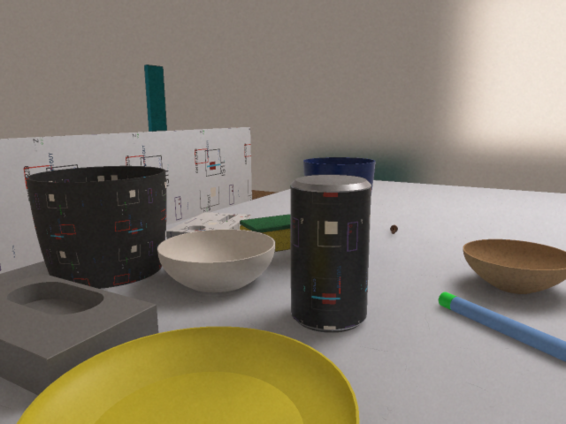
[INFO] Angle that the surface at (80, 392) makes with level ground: 34 degrees
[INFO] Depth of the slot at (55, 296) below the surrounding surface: 1.6 centimetres
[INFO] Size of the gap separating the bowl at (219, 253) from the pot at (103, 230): 1.1 centimetres
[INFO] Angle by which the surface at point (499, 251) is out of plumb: 32 degrees
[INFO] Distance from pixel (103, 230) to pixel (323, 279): 23.0 centimetres
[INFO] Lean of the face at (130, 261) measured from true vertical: 9 degrees
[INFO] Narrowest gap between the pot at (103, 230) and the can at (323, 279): 17.0 centimetres
